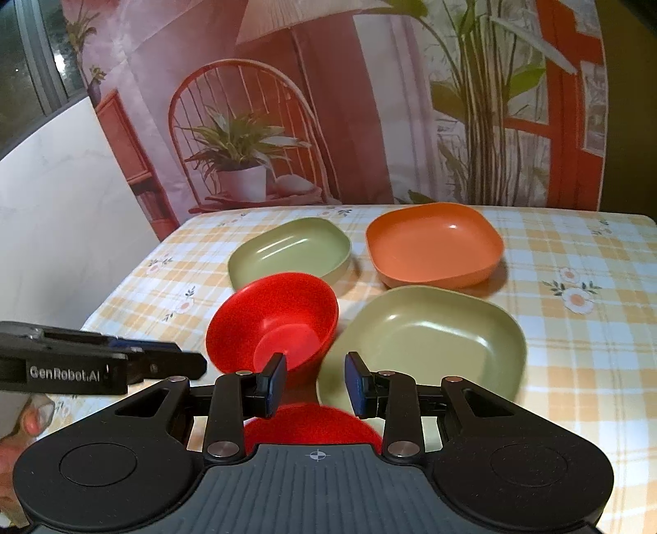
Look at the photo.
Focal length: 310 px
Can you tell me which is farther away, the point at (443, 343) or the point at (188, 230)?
the point at (188, 230)

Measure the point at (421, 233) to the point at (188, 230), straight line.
It comes to 465 millimeters.

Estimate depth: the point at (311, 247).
It's 402 millimeters away.

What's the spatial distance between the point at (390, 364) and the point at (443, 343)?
The distance is about 48 millimeters.

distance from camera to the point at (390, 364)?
It's about 243 millimeters away.

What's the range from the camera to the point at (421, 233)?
Roughly 356 millimeters.

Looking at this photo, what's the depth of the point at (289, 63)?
421 millimeters or so.

